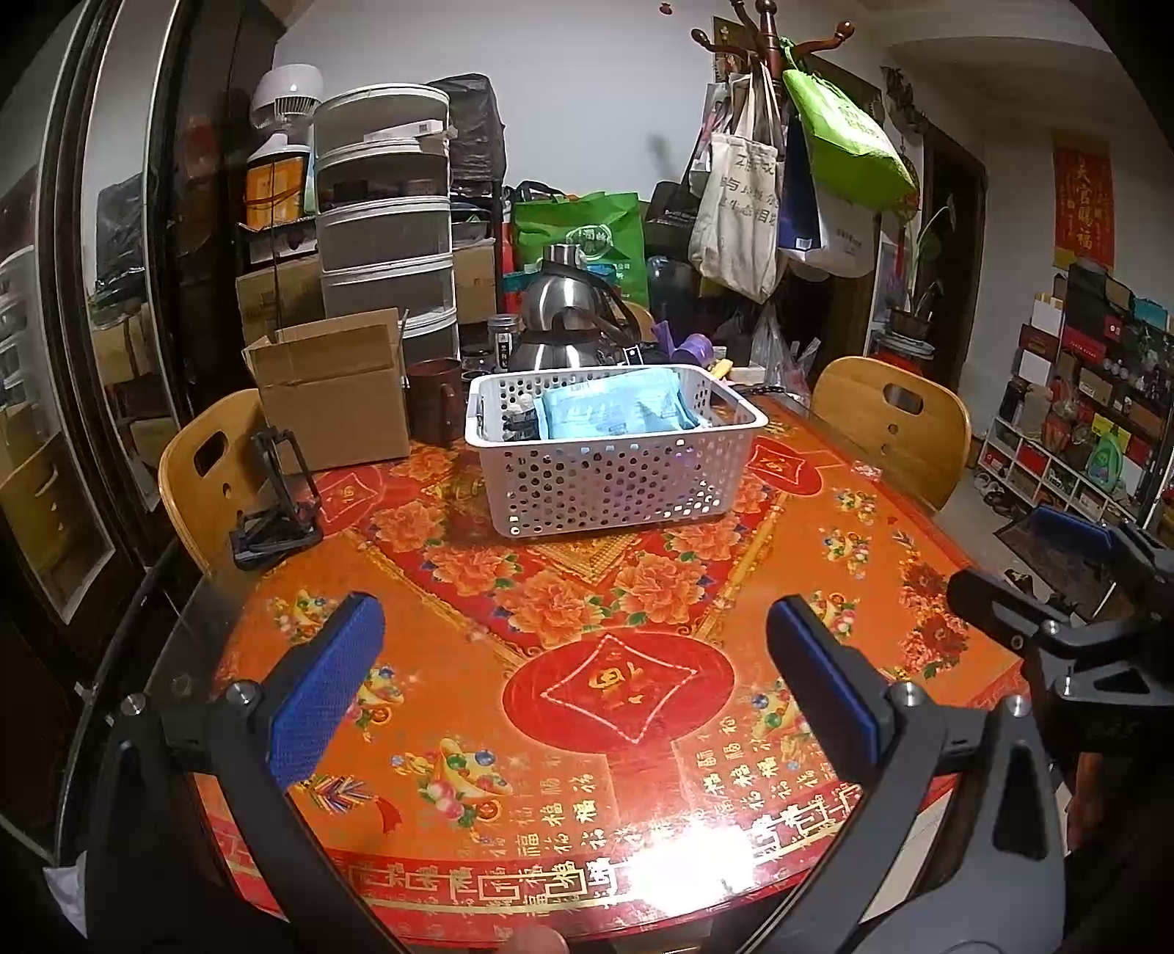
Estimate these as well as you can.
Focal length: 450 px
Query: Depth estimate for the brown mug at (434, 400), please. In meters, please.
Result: 0.631 meters.
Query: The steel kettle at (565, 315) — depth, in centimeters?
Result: 60.4 centimeters.
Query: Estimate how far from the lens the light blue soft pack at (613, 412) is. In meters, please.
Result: 0.435 meters.
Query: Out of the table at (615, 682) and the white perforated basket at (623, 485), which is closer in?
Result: The table.
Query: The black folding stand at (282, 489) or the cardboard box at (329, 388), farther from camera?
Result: The cardboard box.
